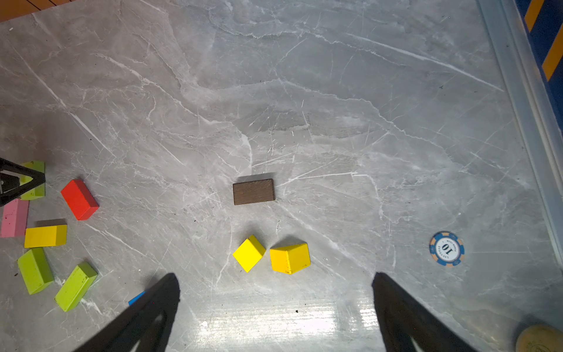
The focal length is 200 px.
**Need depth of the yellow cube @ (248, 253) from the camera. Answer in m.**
approximately 0.262 metres

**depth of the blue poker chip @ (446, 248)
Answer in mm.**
approximately 256 millimetres

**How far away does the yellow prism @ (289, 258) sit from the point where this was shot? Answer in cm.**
approximately 25.7 centimetres

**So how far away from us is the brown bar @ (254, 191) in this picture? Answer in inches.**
approximately 11.3 inches

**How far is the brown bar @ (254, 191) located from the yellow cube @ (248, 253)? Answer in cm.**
approximately 7.8 centimetres

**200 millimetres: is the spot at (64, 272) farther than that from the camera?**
yes

